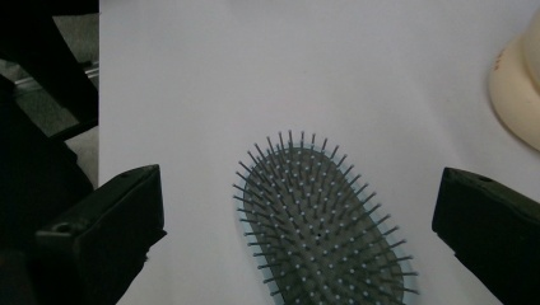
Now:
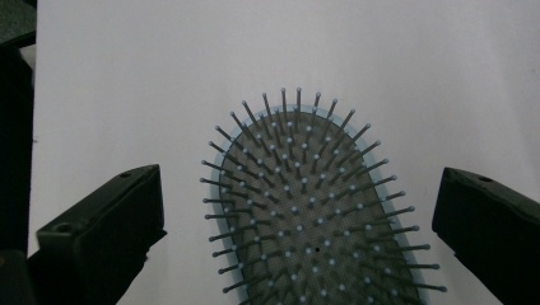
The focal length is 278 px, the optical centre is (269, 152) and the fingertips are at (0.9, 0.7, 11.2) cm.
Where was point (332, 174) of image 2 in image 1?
[326, 192]
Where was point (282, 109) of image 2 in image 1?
[282, 143]
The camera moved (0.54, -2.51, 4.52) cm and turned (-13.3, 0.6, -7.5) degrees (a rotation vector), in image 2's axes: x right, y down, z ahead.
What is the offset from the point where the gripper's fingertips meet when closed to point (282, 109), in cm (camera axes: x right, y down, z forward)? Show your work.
Match in image 1: (282, 143)
Lens distortion: small
Without the rotation = (282, 143) rotated by (13.3, -0.6, 7.5) degrees = (285, 79)
Disparity in y = 79 − 109 = -30 px
Pixels from centre = 79 − 152 = -73 px
Depth = (focal length × move down − pixels from centre × move ahead) / disparity = (278 × (-2.51) − (-73) × 4.52) / (-30) = (-697.78 − (-329.96)) / (-30) = -367.82 / (-30) = 12.3 cm
Right of the camera = (x − centre x) × depth / focal length = (282 − 269) × 12.3 / 278 = 0.6 cm
Down from the camera = (y − centre y) × depth / focal length = (109 − 152) × 12.3 / 278 = -1.9 cm
Offset = (right, down, depth) − fingertips = (0.6, -1.9, 12.3) − (0.9, 0.7, 11.2) = (-0.3, -2.6, 1.1) cm
Between the fingers? no
